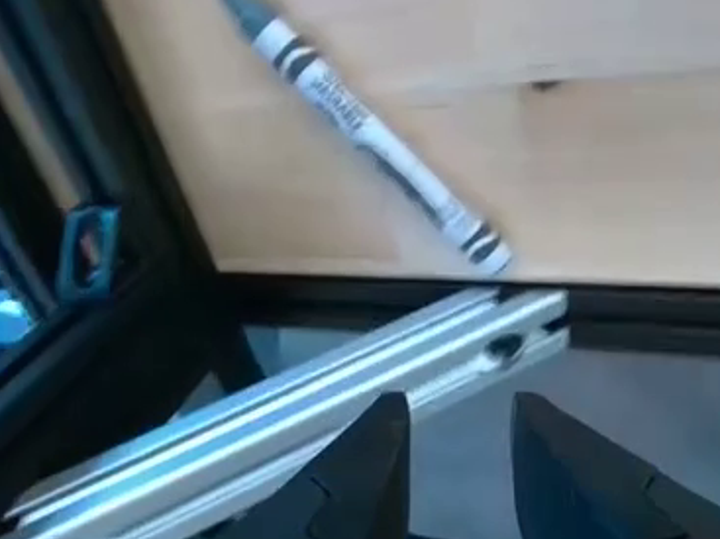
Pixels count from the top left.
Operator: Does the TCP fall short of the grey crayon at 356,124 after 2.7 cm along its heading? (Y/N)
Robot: Y.
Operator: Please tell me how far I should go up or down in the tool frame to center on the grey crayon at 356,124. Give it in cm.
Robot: up: 4.6
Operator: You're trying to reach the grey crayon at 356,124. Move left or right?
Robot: left
